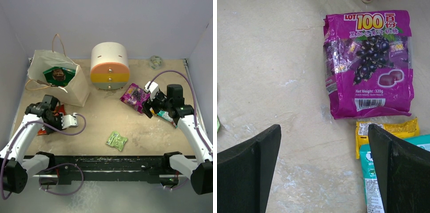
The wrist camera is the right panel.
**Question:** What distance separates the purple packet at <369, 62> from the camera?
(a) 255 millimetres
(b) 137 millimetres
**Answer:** a

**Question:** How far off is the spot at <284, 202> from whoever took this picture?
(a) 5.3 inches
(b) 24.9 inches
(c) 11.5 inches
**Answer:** c

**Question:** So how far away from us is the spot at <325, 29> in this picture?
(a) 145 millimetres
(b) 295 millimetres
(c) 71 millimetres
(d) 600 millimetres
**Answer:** b

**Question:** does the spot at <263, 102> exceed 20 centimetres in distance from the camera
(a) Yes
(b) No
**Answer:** a

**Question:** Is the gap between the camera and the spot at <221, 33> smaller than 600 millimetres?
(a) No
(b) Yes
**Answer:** b

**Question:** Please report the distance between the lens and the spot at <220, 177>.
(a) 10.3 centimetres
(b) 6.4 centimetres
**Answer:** b

